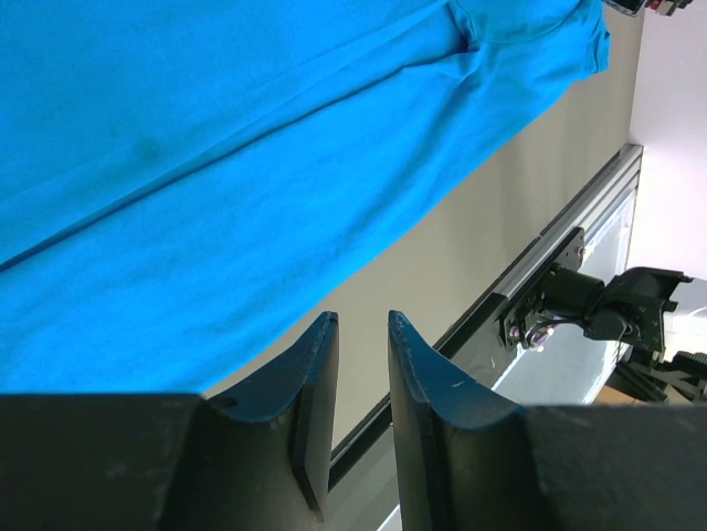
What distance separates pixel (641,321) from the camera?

45.6 centimetres.

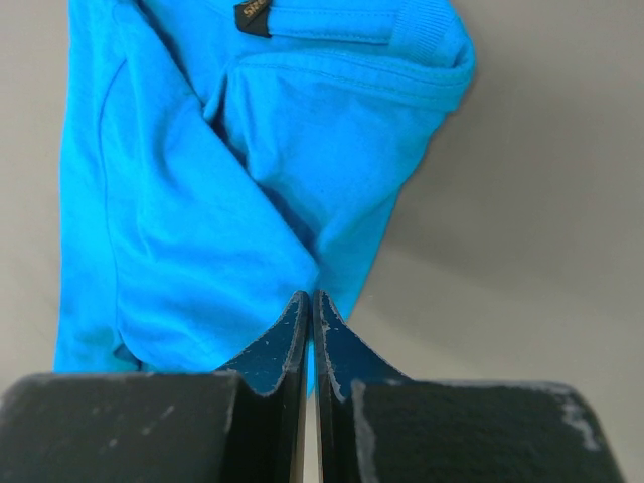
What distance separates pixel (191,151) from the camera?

18.6 centimetres.

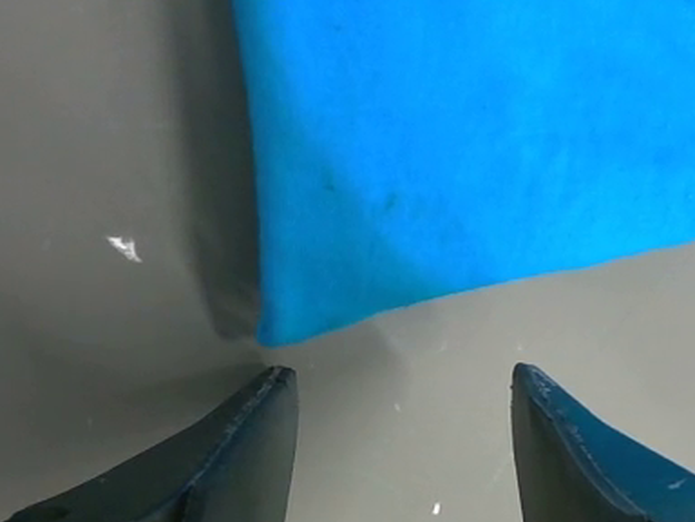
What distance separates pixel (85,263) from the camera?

12.8 centimetres.

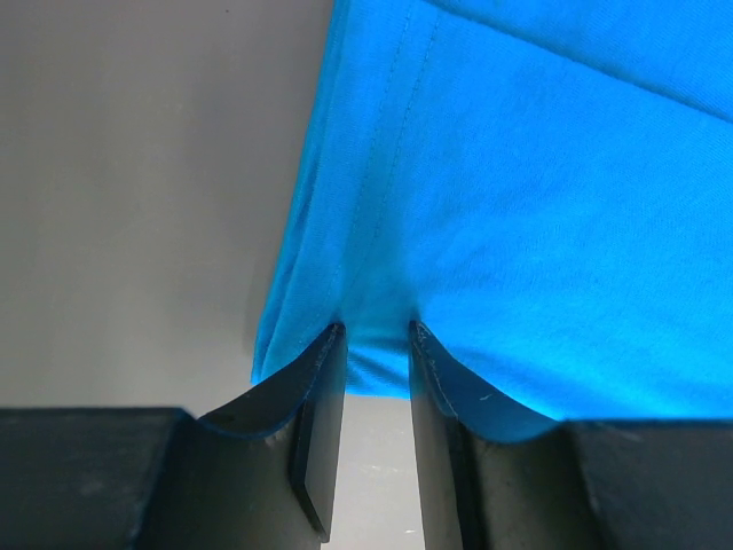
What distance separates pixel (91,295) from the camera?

14.3 centimetres.

